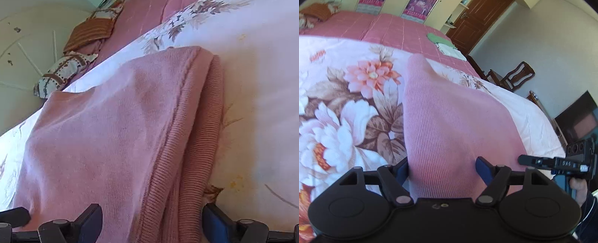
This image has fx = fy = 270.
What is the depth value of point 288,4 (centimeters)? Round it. Approximately 19 centimeters.
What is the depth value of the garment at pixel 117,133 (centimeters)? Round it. Approximately 18 centimeters.
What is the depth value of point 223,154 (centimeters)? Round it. Approximately 16 centimeters.
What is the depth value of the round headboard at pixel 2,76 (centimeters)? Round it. Approximately 147 centimeters.
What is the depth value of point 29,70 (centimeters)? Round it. Approximately 163 centimeters.
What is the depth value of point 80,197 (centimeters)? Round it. Approximately 17 centimeters.
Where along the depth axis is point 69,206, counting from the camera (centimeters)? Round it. 17 centimeters.
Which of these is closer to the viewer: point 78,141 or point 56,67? Point 78,141 is in front.
